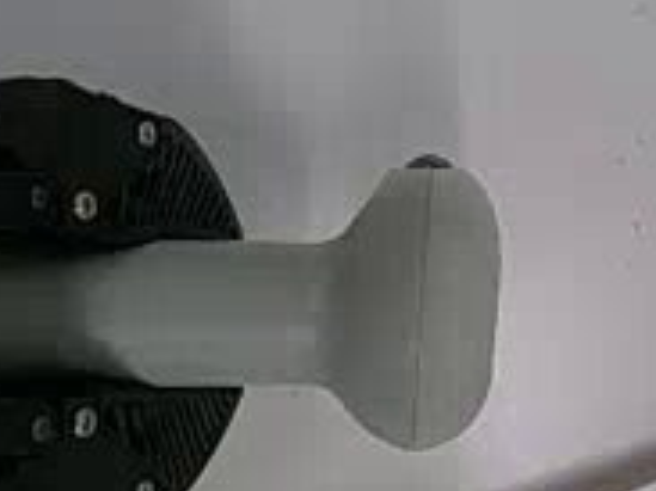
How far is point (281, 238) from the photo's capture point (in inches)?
10.23

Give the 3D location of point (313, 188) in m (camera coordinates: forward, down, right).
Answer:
(0.263, -0.018, -0.004)

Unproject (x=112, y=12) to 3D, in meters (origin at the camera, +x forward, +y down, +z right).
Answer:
(0.236, -0.064, -0.057)

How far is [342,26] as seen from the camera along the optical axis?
0.262m

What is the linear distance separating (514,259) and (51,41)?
16.8 cm

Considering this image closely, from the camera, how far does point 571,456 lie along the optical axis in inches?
12.51

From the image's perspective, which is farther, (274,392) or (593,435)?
(593,435)

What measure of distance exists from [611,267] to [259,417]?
15.9 centimetres

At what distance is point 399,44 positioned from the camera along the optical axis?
0.886 ft

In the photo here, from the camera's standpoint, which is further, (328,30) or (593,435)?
(593,435)

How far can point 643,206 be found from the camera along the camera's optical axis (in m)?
0.320

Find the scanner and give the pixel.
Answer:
(414, 313)

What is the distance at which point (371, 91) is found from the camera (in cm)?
26.7

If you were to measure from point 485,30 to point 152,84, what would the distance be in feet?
0.386

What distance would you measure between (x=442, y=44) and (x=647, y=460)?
209 mm

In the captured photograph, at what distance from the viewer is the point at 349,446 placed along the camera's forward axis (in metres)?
0.276

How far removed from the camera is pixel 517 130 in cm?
29.1
